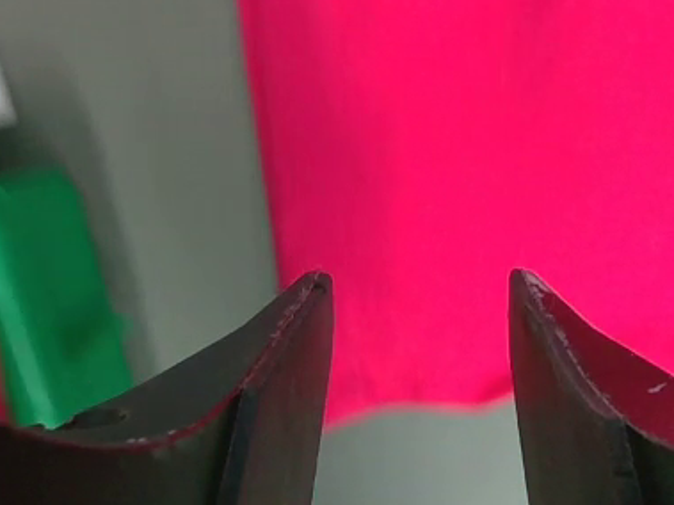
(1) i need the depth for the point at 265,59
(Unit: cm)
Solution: 19.7
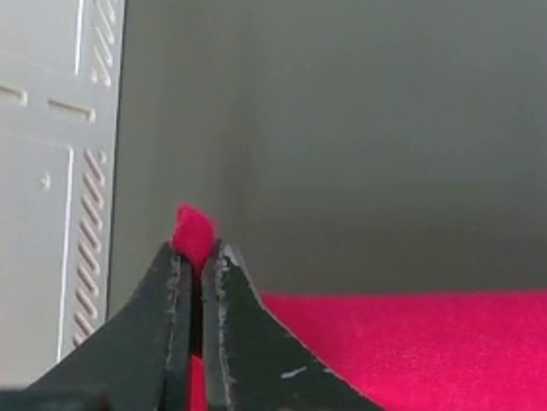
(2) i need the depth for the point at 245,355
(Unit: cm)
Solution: 9.0
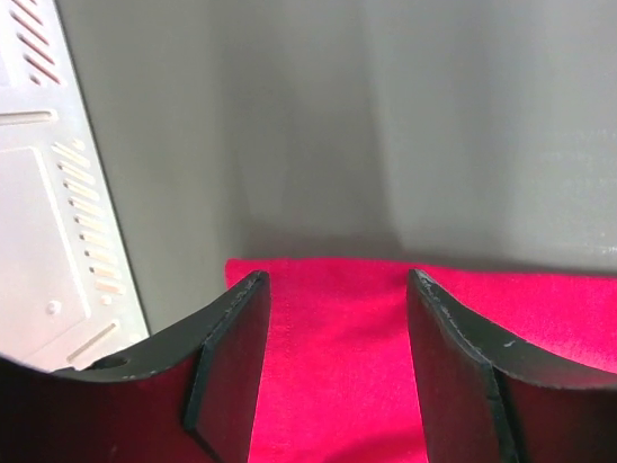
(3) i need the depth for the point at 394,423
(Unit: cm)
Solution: 17.1
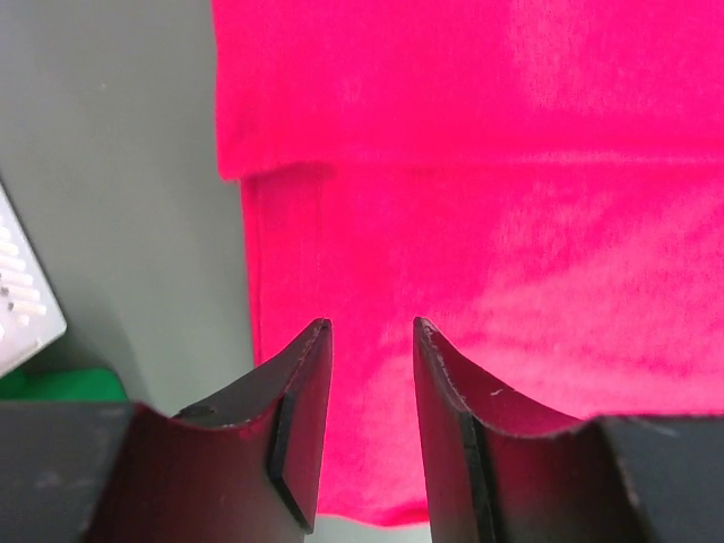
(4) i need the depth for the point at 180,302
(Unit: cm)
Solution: 18.1
